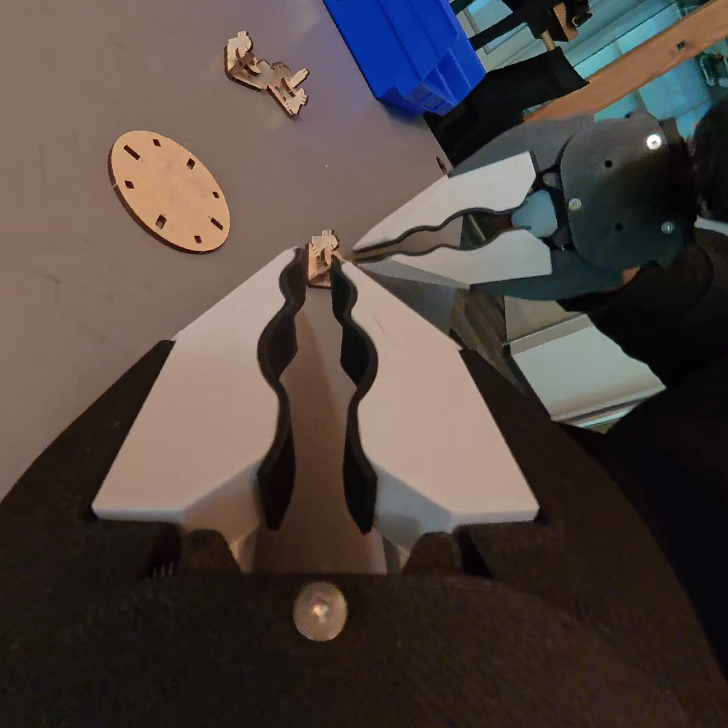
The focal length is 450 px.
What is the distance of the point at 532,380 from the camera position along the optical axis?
329.1 centimetres

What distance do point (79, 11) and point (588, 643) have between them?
239 millimetres

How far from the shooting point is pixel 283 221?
22.6 cm

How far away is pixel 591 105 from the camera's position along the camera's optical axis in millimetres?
2437

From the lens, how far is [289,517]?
0.17 metres

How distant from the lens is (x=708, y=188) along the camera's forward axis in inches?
6.31

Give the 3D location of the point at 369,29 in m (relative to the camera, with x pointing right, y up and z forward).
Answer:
(0.006, 0.360, 0.438)

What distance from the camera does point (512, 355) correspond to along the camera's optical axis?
3321 millimetres

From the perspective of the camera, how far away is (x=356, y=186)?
13.00 inches

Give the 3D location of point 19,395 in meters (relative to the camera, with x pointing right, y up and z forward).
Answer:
(-0.082, -0.007, 0.103)

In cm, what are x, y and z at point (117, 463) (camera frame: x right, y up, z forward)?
(-3.9, -1.5, 7.0)

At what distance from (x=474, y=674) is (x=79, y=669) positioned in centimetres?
4.0

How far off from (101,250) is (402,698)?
0.14 meters

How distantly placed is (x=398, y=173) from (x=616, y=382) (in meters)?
3.04

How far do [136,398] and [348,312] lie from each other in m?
0.06

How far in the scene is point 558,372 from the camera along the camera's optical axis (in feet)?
10.39

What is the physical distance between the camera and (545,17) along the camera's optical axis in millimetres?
1396
